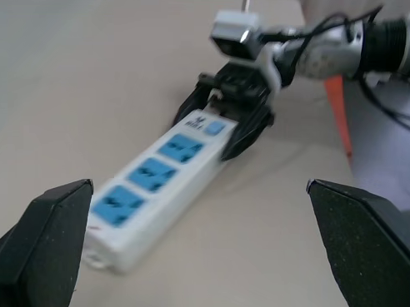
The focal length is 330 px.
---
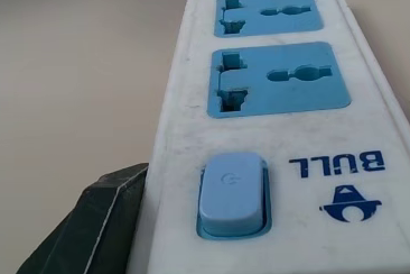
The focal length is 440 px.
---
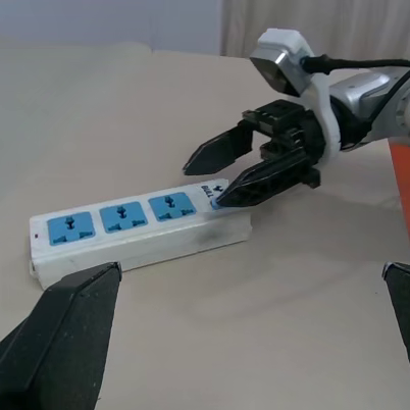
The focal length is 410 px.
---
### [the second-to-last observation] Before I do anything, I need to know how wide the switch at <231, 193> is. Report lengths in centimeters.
roughly 1.2 centimeters

